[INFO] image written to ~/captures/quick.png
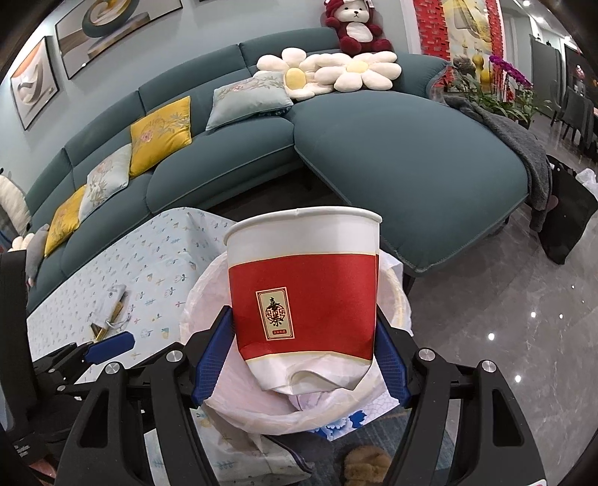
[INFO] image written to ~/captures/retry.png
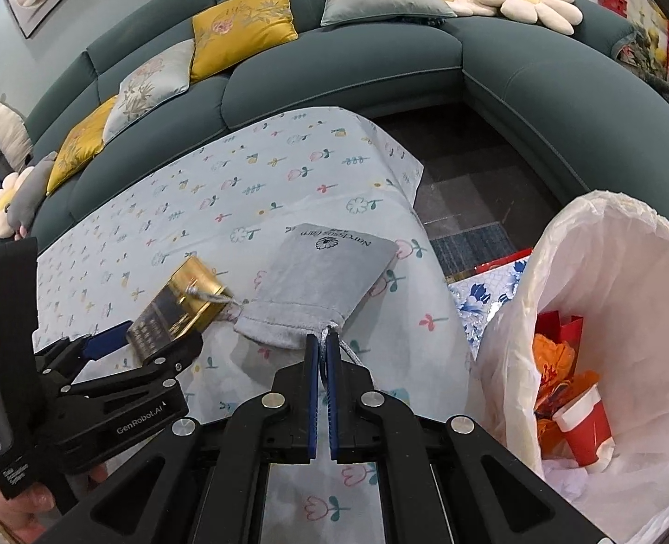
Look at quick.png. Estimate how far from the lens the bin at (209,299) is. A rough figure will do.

28 centimeters

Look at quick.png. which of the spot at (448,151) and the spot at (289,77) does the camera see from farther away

the spot at (289,77)

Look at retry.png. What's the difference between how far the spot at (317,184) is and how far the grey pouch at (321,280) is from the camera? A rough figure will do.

7 centimeters

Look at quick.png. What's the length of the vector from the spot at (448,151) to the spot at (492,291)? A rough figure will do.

51 centimeters

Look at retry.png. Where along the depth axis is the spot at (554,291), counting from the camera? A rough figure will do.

20 centimeters

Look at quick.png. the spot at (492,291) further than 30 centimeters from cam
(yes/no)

yes

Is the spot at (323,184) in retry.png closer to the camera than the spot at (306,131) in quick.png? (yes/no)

yes

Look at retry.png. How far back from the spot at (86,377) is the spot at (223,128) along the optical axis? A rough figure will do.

47 centimeters

